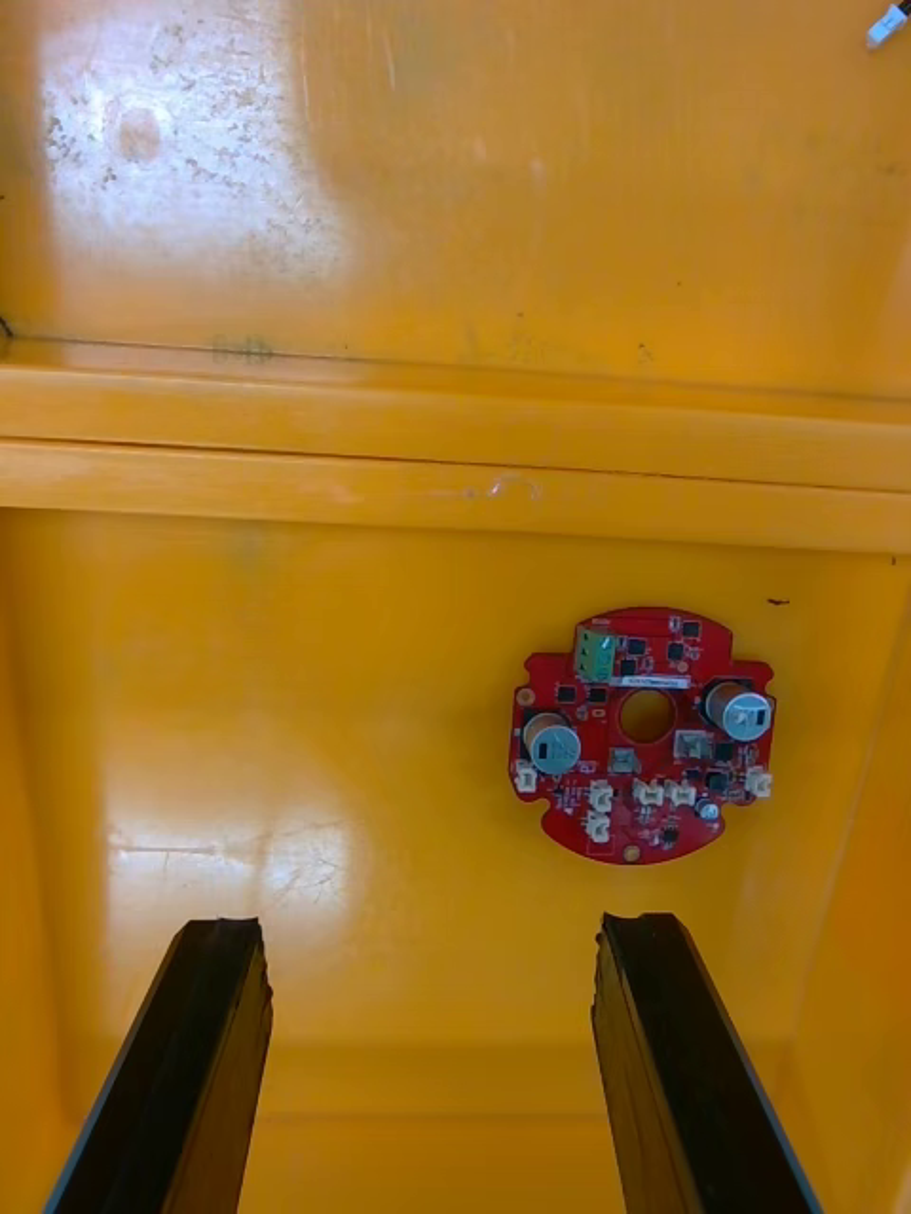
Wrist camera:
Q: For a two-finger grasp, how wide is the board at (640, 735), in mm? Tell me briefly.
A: The real-world width of the board at (640, 735) is close to 90 mm.
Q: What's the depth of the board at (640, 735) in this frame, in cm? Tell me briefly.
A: Looking through the camera, the board at (640, 735) is about 25.8 cm away.
